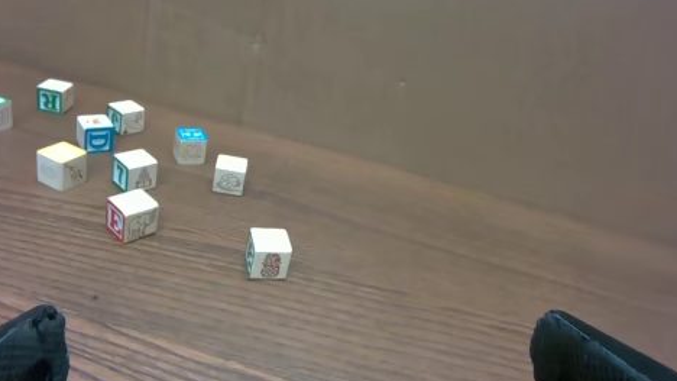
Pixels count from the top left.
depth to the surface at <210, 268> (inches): 14.7
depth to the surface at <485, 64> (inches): 22.3
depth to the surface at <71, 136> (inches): 19.4
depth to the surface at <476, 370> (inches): 14.0
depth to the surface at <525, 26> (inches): 21.3
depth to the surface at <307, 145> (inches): 24.8
